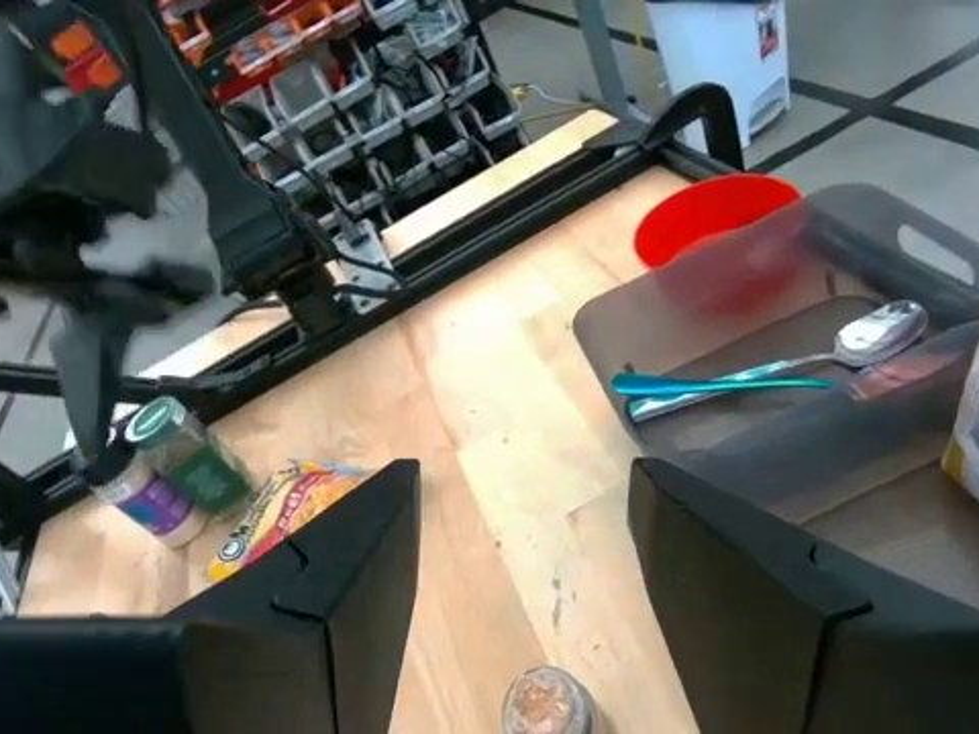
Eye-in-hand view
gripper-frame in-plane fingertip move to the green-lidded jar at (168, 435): left 23.0 centimetres; down 16.1 centimetres
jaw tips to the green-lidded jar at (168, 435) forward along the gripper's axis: 34.5 centimetres
